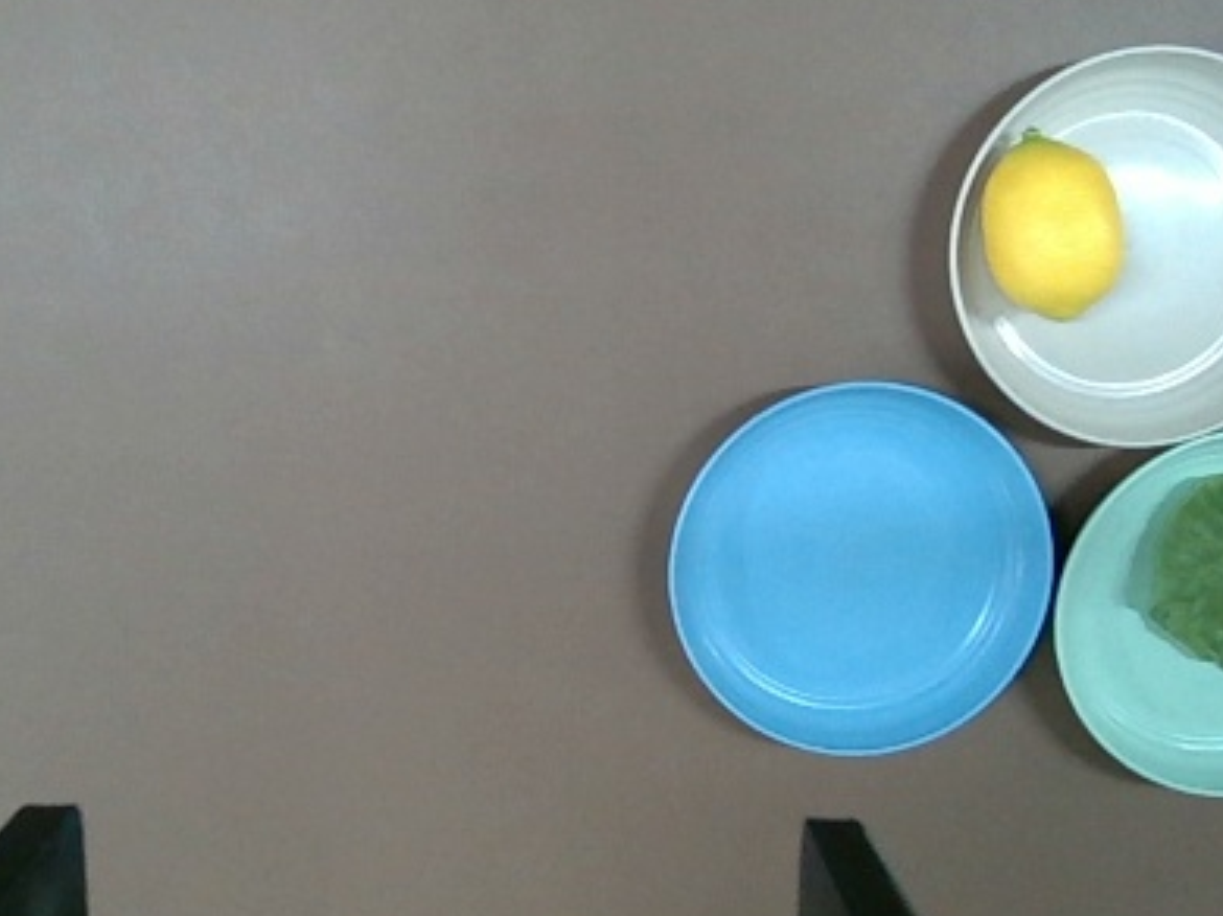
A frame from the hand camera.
If a report wrongly lists one of the plate at (863, 544) or the lemon as the smaller, which one does it list?
Answer:
the plate
If the lemon were laid flat and centered on top of the plate at (863, 544), would it overhang the edges?
Answer:
no
